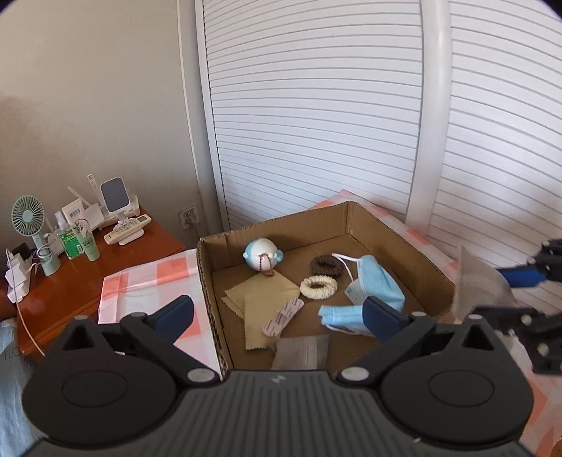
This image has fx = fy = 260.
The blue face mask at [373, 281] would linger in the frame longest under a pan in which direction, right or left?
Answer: right
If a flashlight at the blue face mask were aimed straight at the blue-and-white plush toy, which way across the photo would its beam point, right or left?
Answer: left
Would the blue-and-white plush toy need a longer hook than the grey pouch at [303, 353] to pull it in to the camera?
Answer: yes
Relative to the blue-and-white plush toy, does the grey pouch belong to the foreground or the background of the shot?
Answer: the foreground
